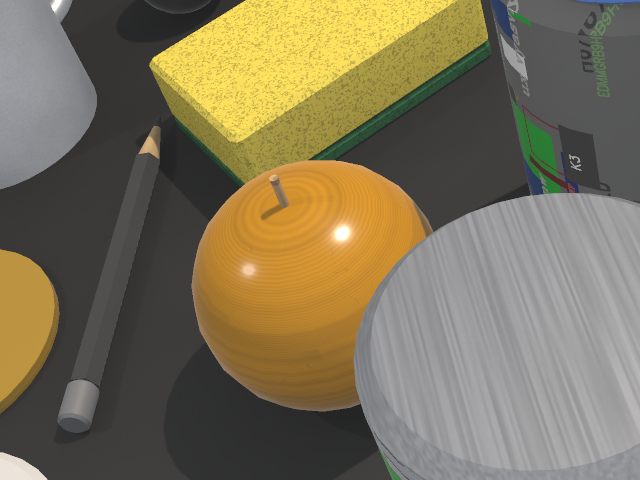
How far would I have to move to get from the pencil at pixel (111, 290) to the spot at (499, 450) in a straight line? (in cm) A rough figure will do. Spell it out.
twenty-four centimetres

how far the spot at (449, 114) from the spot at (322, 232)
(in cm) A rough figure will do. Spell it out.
thirteen centimetres

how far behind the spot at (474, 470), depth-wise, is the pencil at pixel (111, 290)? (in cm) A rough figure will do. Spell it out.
twenty-two centimetres

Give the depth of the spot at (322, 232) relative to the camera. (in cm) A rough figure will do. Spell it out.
thirty centimetres

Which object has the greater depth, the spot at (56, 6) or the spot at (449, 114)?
the spot at (56, 6)

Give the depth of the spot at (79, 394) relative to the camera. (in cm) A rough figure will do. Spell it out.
thirty-six centimetres

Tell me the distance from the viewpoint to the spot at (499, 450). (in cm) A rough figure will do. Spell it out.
eighteen centimetres

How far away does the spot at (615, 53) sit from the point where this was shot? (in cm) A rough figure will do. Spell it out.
twenty-seven centimetres

